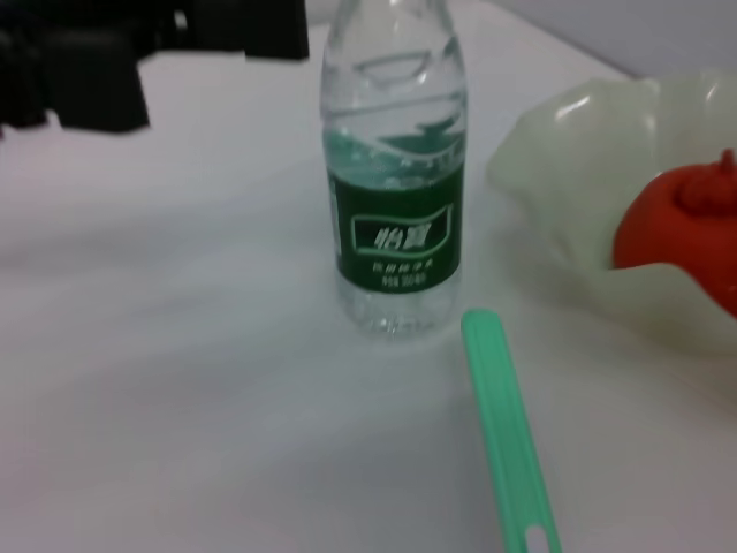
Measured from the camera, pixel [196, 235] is 40.3 cm away.
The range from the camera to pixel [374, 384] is 30.7 cm.
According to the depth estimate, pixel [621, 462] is 27.0 cm from the camera.
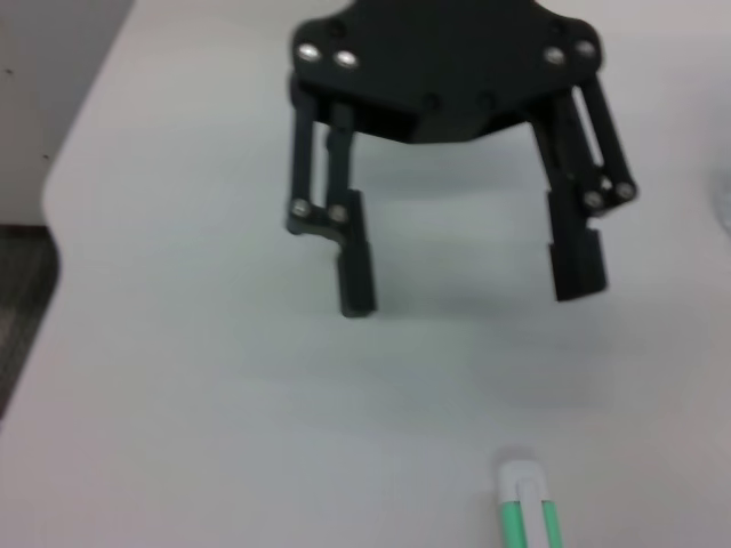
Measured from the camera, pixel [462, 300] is 27.0 cm away.
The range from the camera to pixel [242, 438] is 22.8 cm.
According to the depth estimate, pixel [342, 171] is 16.4 cm from the camera.
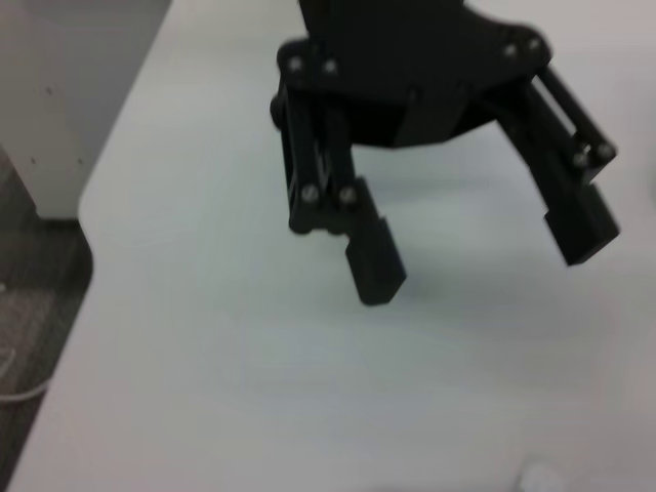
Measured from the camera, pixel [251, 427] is 24.1 cm away.
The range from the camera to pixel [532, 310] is 27.6 cm.
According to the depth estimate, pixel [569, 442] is 23.4 cm from the camera.
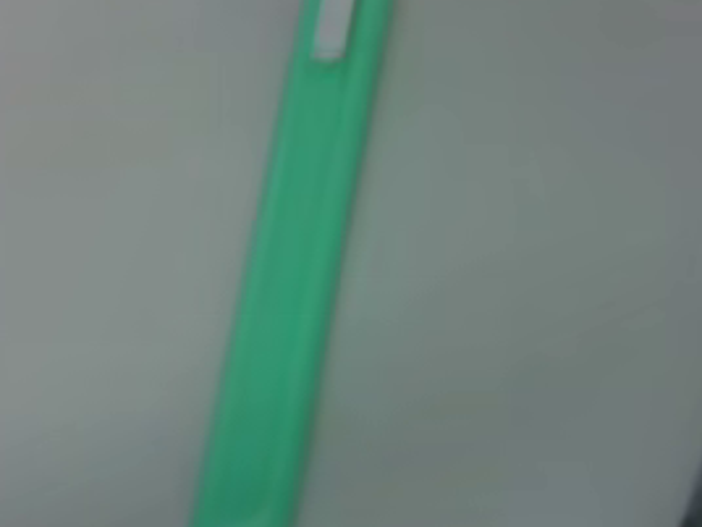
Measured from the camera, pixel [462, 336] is 26.1 cm away.
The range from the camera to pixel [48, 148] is 29.0 cm.
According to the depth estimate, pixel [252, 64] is 29.3 cm from the camera.
